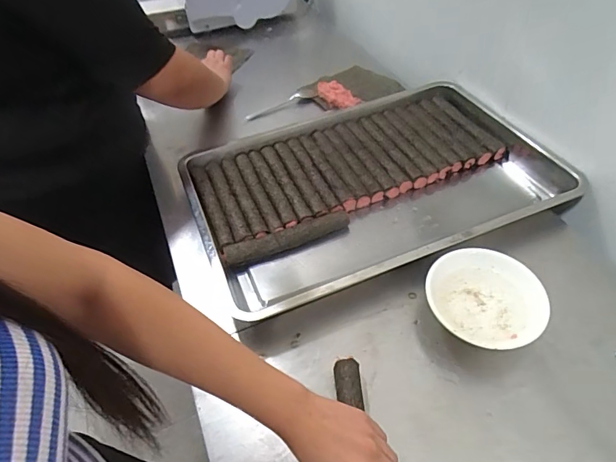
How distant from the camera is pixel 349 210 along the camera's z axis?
0.71 m

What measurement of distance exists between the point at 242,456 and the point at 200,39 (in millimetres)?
1050

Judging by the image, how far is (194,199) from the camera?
67.5 cm

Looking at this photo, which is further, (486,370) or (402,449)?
(486,370)

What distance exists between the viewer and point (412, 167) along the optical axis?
0.74 meters

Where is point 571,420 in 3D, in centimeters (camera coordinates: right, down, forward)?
(29.7, 21.3, 48.0)

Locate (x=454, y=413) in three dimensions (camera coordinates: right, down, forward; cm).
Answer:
(16.9, 21.0, 49.0)

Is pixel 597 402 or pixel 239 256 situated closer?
pixel 597 402

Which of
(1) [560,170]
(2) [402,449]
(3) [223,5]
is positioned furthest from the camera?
(3) [223,5]

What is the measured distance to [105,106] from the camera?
0.68 meters

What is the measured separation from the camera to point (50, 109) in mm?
664

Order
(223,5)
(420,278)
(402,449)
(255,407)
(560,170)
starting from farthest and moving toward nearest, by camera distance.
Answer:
(223,5) → (560,170) → (420,278) → (402,449) → (255,407)

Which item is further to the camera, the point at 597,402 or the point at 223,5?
the point at 223,5

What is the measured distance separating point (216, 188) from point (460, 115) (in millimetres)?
474

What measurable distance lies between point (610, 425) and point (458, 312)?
0.20 metres

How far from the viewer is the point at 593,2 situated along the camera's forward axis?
0.73 m

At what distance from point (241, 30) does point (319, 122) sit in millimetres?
569

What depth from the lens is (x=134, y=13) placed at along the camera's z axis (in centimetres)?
67.3

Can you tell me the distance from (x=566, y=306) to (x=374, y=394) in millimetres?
280

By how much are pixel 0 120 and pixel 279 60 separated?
2.574ft

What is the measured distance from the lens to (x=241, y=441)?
1.569 ft

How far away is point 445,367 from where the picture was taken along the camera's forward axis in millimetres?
526

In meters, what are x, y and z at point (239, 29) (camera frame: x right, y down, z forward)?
(-0.194, -0.573, 1.211)
